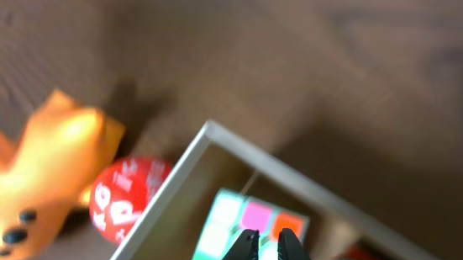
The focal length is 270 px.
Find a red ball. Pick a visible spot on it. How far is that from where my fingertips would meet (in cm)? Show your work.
Where the fingertips would meet: pixel (265, 250), depth ≈ 9.5 cm
Red ball: pixel (128, 183), depth ≈ 17.8 cm
Forward = object depth - fingertip depth = 17.8 - 9.5 = 8.3 cm
Right of the fingertips ≈ -9.0 cm
Down from the fingertips ≈ -1.3 cm
Distance = √(forward² + right² + down²) = √(8.3² + (-9.0)² + (-1.3)²) = 12.3 cm
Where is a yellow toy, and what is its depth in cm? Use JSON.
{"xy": [64, 151], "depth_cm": 20.4}
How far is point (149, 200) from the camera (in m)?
0.178
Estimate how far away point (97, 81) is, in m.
0.284
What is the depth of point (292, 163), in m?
0.221
